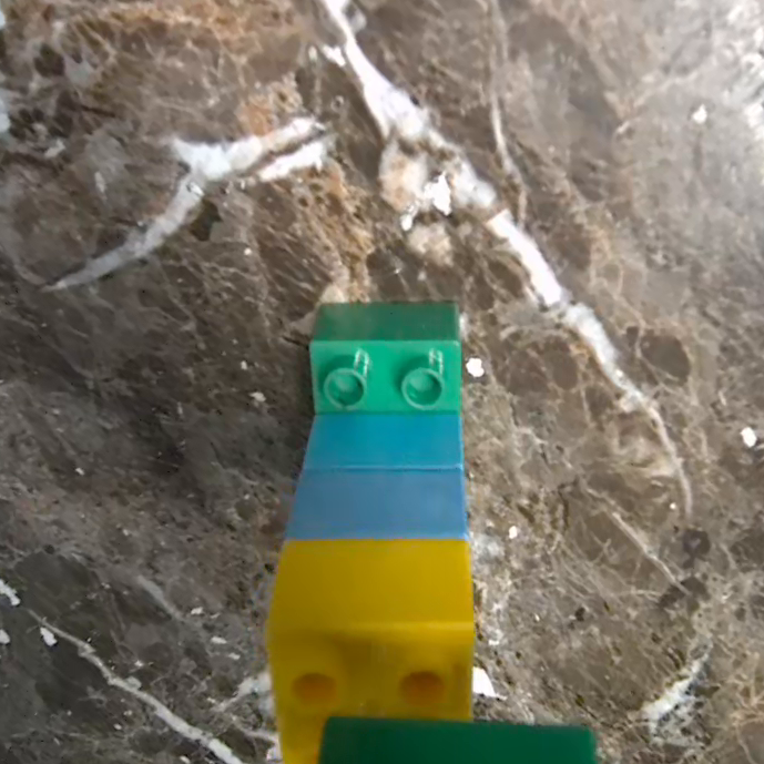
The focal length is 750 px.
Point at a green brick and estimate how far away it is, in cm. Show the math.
Location: (385, 353)
Opposite edges: (310, 359), (460, 357)
Span in pixels = √((460 - 310)² + (359 - 357)²) = 150 px
Physical span ≈ 3.1 cm
Depth = focal length · physical span / span in pixels = 750 · 3.1 / 150 = 15.5 cm
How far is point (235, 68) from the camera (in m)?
0.15
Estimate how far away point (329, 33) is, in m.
0.14
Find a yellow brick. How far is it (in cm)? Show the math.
Location: (370, 630)
Opposite edges: (270, 658), (471, 658)
Span in pixels = 471 - 270 = 201 px
Physical span ≈ 3.2 cm
Depth = focal length · physical span / span in pixels = 750 · 3.2 / 201 = 11.9 cm
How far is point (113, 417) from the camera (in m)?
0.18
